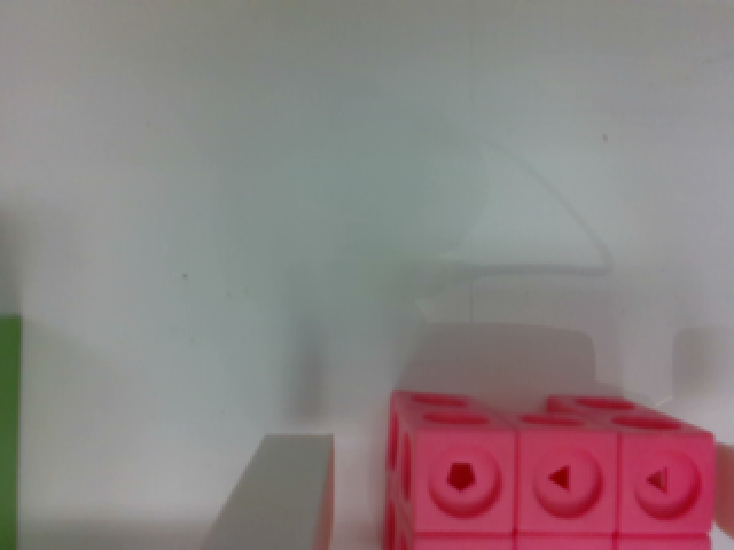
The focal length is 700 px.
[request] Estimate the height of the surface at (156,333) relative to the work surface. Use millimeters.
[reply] It's 0 mm up.
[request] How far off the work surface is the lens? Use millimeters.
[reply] It's 169 mm up.
